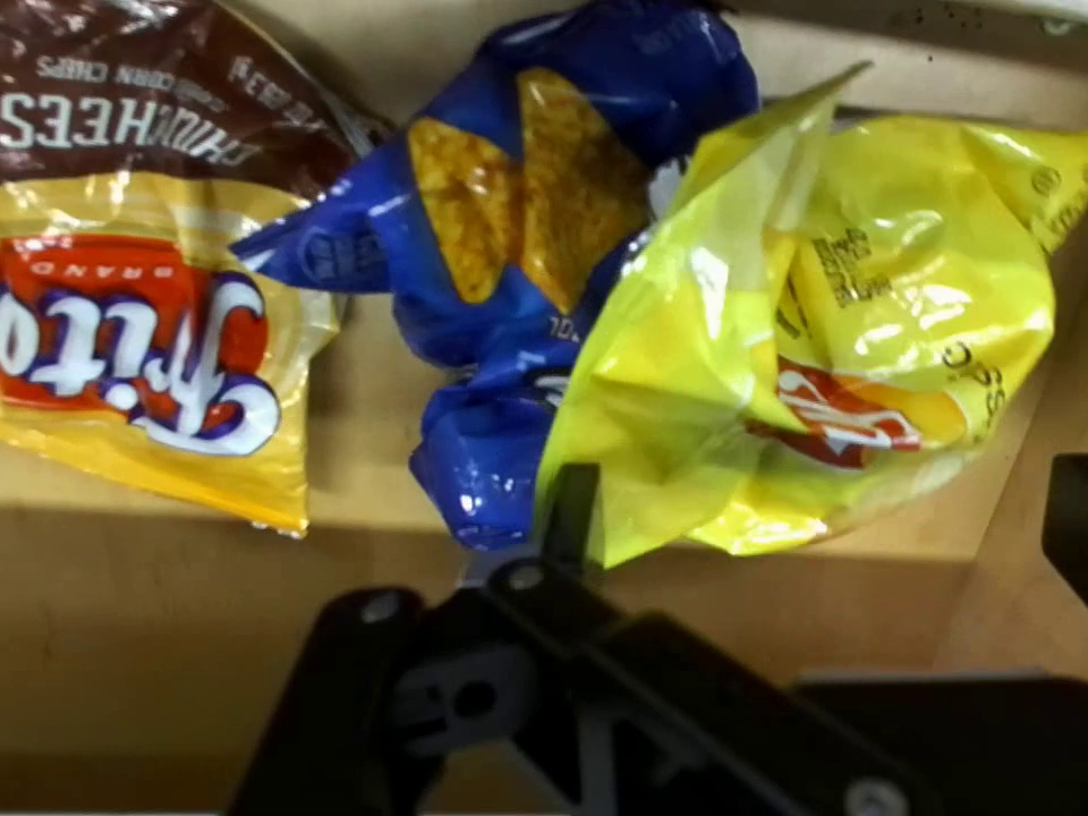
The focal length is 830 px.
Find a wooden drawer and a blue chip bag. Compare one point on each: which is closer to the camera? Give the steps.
Wooden drawer: pixel (125, 608), depth ≈ 25.3 cm
Blue chip bag: pixel (483, 219), depth ≈ 16.1 cm
Depths: 16.1 < 25.3
Closer: blue chip bag
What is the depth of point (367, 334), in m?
0.218
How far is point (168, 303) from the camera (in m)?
0.188
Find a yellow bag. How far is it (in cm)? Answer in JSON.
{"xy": [821, 338], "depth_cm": 16.7}
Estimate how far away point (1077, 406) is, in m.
0.231
